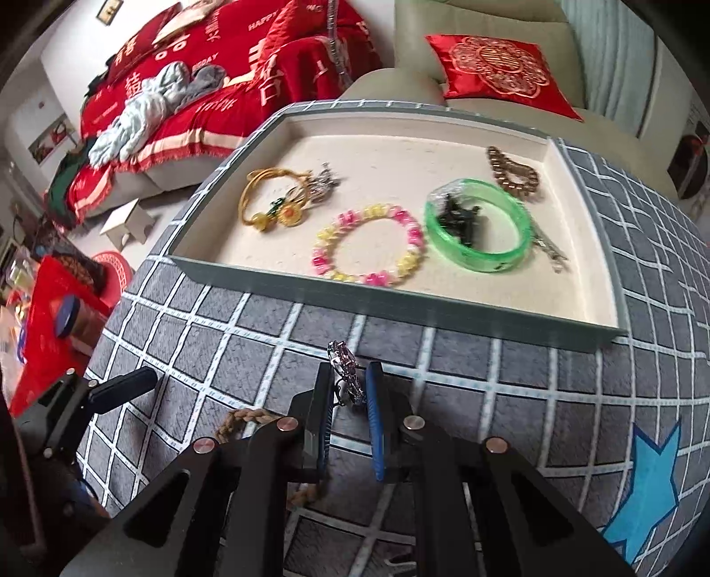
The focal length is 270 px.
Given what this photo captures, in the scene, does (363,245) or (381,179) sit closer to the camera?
(363,245)

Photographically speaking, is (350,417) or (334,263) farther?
(334,263)

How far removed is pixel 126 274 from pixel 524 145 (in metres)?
0.813

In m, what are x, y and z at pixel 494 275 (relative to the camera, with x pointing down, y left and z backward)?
(-0.017, -0.092, -0.152)

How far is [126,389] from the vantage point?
125 mm

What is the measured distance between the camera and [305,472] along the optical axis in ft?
0.218

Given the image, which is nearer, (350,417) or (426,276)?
(350,417)

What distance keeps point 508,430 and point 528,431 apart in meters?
0.013

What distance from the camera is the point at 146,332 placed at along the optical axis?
0.179 m

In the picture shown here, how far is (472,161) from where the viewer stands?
0.691ft

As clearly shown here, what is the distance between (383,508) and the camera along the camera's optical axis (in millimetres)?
104

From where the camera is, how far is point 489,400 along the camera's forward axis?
121 mm

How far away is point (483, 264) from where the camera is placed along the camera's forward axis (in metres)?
0.148

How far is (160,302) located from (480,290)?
240 mm

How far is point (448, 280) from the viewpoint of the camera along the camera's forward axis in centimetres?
15.5

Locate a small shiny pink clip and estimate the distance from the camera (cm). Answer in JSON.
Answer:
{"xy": [344, 373], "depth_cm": 12.6}

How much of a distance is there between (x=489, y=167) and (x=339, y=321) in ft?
0.647

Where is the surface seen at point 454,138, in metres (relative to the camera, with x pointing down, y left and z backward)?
(-0.167, -0.108, -0.226)
